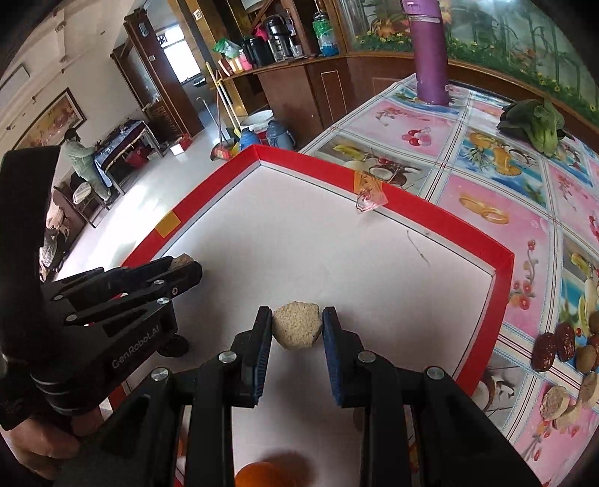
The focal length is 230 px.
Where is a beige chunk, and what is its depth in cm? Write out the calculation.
Location: (296, 321)
Endpoints: (297, 301), (297, 348)
Apparent span = 348 - 301 = 47 px
Actual span ≈ 2.5 cm
Distance from the camera = focal length × actual span / apparent span = 230 × 2.5 / 47 = 12.2 cm
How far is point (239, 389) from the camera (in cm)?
6.7
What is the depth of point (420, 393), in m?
0.06
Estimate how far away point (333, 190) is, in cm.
19.5
